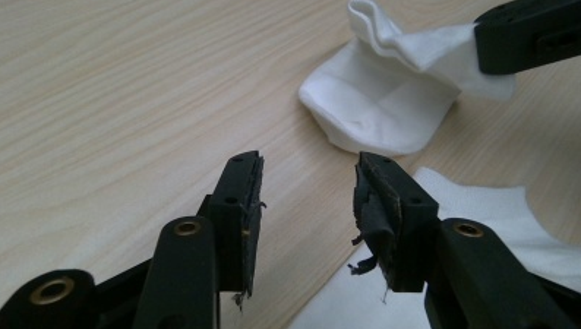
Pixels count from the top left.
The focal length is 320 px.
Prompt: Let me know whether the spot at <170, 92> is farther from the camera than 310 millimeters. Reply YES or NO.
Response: NO

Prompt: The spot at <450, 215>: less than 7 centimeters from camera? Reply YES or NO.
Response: NO

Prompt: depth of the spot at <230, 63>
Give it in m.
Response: I'd say 0.202 meters.

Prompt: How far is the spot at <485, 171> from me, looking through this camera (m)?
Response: About 0.185 meters.

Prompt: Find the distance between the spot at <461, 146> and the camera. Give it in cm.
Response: It's about 19.3 centimeters away.

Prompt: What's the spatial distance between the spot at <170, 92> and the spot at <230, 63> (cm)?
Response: My estimate is 4.4 centimeters.

